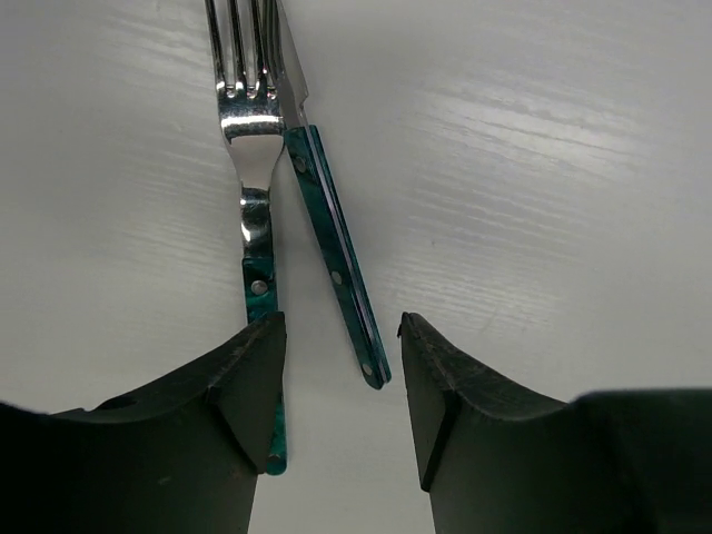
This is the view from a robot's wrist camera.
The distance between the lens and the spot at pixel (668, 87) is sixteen centimetres.
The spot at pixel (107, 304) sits eighteen centimetres from the camera.
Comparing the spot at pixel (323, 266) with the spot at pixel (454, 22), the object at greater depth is the spot at pixel (323, 266).
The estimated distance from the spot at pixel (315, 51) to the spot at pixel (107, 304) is thirteen centimetres.
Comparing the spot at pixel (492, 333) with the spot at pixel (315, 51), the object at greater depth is the spot at pixel (492, 333).
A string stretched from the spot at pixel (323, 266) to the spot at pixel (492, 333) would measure eight centimetres.
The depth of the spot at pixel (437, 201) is seventeen centimetres.
